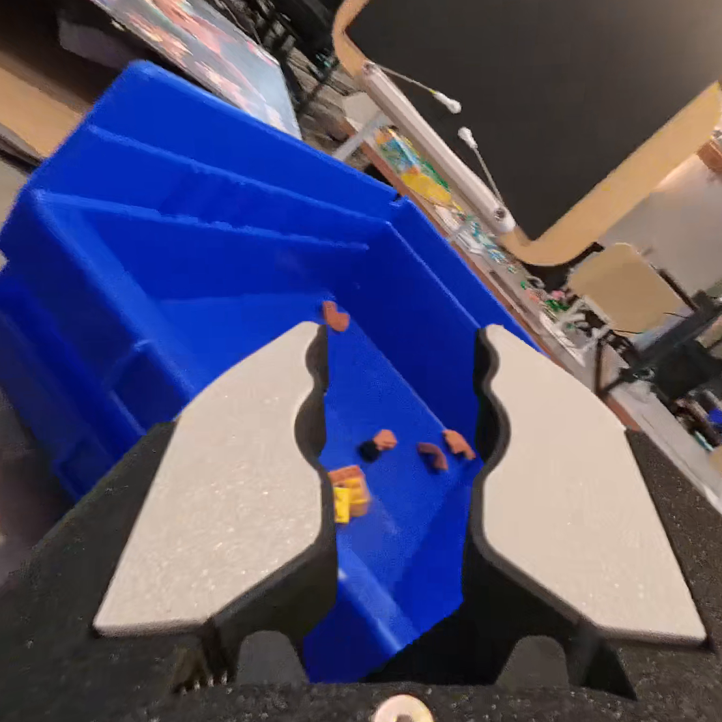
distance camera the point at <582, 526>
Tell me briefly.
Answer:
Looks like 73 mm.
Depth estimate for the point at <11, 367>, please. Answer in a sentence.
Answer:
It's roughly 204 mm from the lens.
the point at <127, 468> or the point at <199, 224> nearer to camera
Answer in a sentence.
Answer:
The point at <127, 468> is closest.
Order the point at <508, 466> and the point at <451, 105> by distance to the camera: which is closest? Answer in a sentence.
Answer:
The closer one is the point at <508, 466>.
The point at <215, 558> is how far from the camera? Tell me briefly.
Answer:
Looks like 71 mm.
